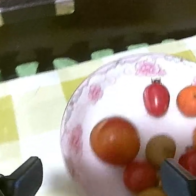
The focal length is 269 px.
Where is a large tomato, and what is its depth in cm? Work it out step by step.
Location: (114, 140)
Edge pixels: (98, 124), (133, 159)
Apparent size = sqrt((133 - 98)**2 + (159 - 124)**2) = 49 px
Actual size ~ 4.2 cm
Distance = focal length * actual size / apparent size = 269 * 4.2 / 49 = 23.1 cm
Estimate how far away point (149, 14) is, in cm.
30.4
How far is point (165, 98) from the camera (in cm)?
26.0
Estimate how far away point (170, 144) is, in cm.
22.4
